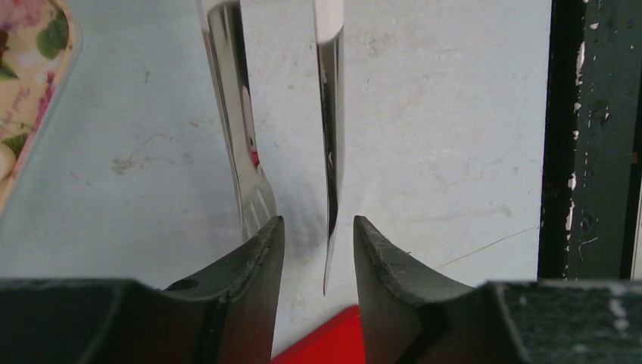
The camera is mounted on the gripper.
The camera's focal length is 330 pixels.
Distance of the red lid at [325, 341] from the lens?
Estimated at 22.3 centimeters.
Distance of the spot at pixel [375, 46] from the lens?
Estimated at 19.3 centimeters.
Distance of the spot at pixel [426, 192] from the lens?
Estimated at 21.1 centimeters.
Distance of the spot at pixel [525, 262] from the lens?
Estimated at 22.3 centimeters.
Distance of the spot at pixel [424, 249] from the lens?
Estimated at 21.8 centimeters.
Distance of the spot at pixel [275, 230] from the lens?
Estimated at 12.4 centimeters.
